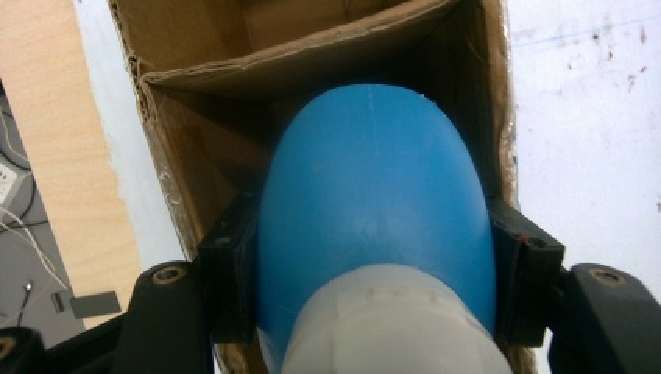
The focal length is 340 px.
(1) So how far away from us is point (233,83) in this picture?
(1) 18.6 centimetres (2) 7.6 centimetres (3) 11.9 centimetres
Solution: 3
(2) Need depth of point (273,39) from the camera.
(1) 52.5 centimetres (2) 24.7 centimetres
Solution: 2
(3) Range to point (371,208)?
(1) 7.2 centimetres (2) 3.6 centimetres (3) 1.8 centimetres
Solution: 1
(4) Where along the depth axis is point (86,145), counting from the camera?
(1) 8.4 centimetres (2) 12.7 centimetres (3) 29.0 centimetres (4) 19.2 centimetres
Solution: 3
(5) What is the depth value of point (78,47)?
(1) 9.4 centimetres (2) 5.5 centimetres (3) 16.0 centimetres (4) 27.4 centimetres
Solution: 4
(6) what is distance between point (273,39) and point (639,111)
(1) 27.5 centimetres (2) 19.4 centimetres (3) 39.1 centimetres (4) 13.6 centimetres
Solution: 1
